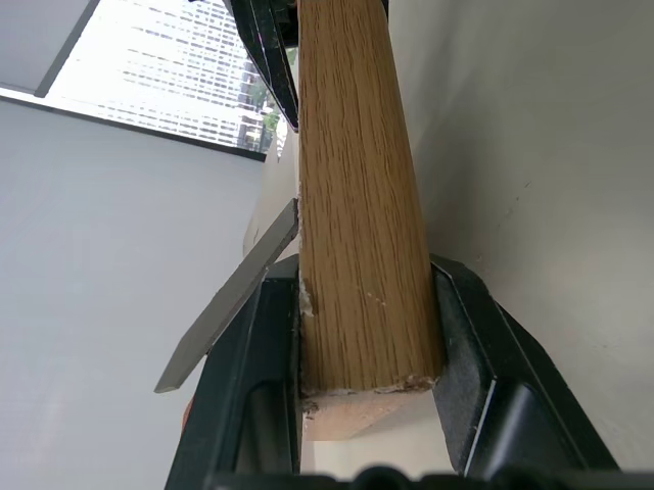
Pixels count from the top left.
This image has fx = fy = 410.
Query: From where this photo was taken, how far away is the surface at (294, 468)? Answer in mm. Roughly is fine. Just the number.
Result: 69
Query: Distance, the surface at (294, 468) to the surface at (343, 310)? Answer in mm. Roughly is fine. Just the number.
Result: 28
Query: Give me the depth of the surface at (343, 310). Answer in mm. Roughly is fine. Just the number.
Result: 75
